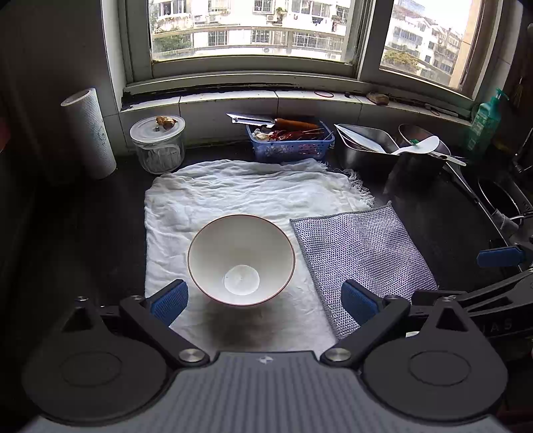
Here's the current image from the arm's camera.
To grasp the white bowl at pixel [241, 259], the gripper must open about 112 millimeters.
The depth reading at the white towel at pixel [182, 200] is 381 millimeters.
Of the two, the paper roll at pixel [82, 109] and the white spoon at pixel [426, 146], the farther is the white spoon.
